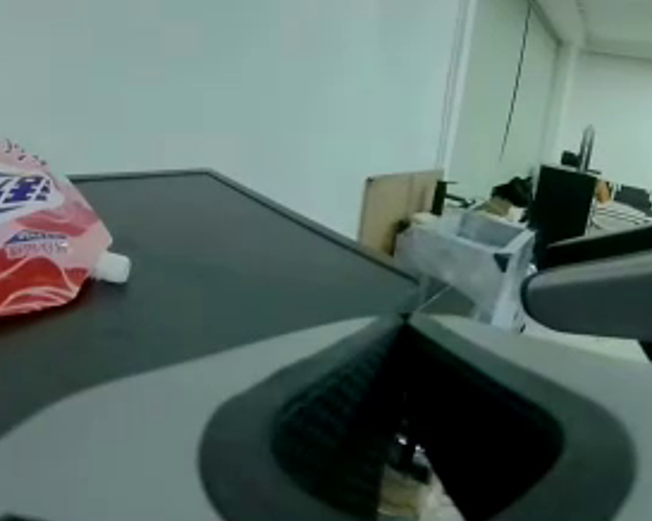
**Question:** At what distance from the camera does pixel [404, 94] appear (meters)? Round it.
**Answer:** 1.35

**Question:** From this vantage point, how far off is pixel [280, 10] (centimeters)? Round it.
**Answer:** 81

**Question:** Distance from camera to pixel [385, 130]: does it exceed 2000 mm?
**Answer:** No

